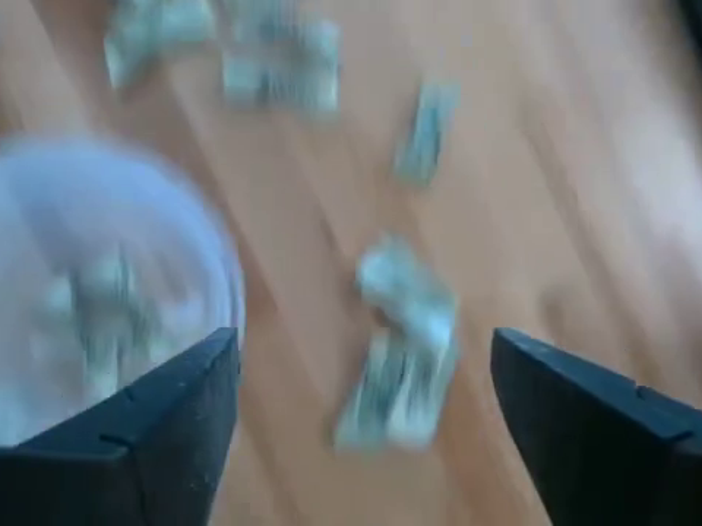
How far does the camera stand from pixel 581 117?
297 millimetres

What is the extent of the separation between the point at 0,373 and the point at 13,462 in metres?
0.21

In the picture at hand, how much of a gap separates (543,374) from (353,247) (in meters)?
0.17

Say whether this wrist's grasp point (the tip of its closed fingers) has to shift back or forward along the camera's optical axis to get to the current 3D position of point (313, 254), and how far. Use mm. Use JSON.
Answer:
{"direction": "forward", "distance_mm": 137}

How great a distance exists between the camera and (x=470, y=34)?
10.99 inches

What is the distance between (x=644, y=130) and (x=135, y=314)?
1.057 feet

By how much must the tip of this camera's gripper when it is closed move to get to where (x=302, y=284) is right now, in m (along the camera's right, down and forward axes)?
(-0.031, -0.008, 0.135)

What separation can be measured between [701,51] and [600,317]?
0.636 ft

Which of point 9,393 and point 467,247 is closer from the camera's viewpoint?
point 9,393

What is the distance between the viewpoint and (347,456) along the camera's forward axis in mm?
247

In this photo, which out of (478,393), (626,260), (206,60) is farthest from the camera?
(626,260)

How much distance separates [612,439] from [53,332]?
0.739 feet

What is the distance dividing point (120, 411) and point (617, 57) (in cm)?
34.9

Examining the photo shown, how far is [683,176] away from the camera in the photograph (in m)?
0.32

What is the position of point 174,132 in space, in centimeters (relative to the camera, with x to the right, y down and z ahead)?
(-8.8, -6.5, 23.1)

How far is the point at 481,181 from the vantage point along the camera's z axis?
0.906 feet

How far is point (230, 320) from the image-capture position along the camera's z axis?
0.23 metres

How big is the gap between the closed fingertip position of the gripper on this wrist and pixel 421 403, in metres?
0.16

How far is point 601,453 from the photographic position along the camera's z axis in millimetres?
72

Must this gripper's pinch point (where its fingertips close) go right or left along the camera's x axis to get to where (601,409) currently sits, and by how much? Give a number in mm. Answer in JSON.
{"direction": "right", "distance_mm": 32}

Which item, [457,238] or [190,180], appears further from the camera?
[457,238]

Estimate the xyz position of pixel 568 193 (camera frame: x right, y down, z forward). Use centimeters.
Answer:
(13.1, -4.2, 29.2)

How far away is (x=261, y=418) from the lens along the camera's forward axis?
235 mm

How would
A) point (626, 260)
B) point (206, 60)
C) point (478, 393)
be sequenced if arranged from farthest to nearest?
1. point (626, 260)
2. point (478, 393)
3. point (206, 60)

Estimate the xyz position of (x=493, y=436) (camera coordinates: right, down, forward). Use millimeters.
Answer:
(80, 98, 271)

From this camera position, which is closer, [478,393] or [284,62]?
[284,62]

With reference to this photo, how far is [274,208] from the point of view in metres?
0.24
